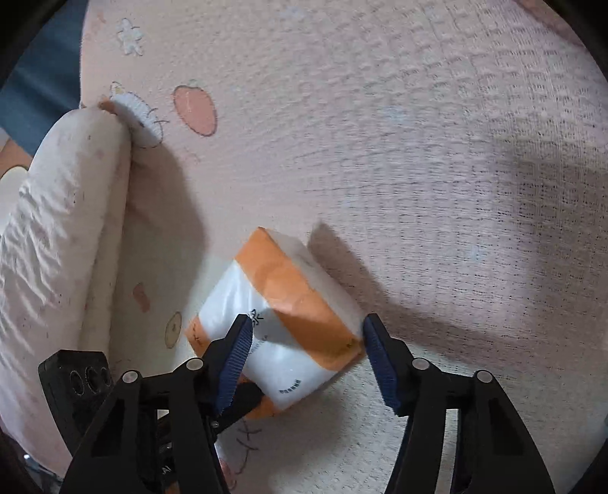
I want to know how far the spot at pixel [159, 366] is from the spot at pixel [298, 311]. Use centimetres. I'd say 31.7 cm.
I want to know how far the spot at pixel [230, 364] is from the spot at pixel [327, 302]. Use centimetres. I'd say 5.9 cm.
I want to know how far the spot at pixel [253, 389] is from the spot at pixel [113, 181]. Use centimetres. I'd say 34.4 cm.
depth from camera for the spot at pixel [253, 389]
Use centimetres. Somewhere near 13.0 cm.
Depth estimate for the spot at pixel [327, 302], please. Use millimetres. Around 119 mm.
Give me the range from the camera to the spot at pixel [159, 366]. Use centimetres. Roughly 28.6 cm from the viewpoint.
